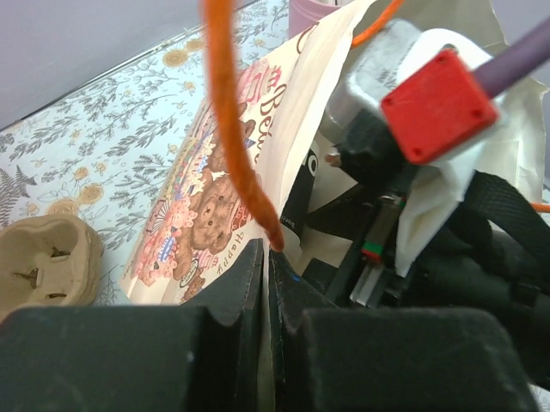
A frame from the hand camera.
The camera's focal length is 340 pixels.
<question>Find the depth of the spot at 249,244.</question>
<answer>around 13.4 cm</answer>
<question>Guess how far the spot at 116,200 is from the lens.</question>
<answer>around 42.8 cm</answer>
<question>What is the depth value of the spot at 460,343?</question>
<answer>around 3.1 cm</answer>
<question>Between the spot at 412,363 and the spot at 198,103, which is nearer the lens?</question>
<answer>the spot at 412,363</answer>
